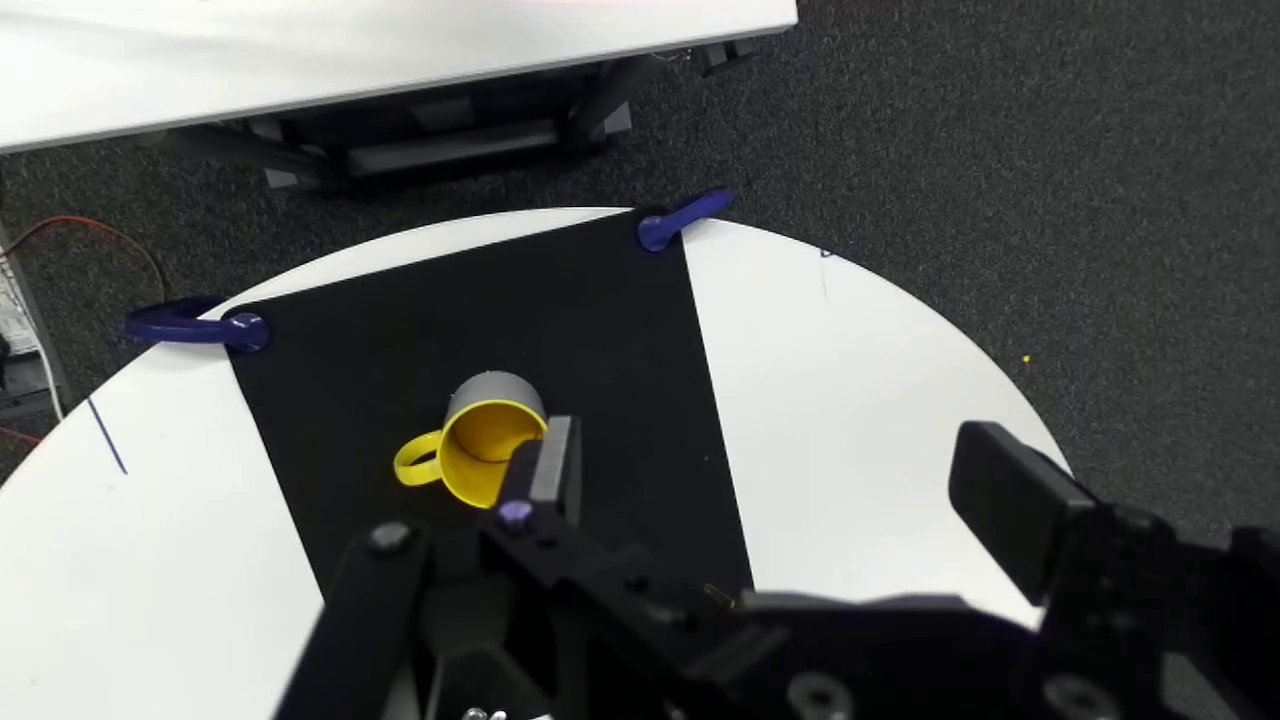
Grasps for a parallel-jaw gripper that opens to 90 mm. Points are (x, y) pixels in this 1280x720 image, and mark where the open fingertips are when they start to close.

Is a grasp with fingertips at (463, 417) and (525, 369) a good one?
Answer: No

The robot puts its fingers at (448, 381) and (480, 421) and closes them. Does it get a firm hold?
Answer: Yes

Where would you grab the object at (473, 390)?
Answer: [[488, 421], [491, 363]]

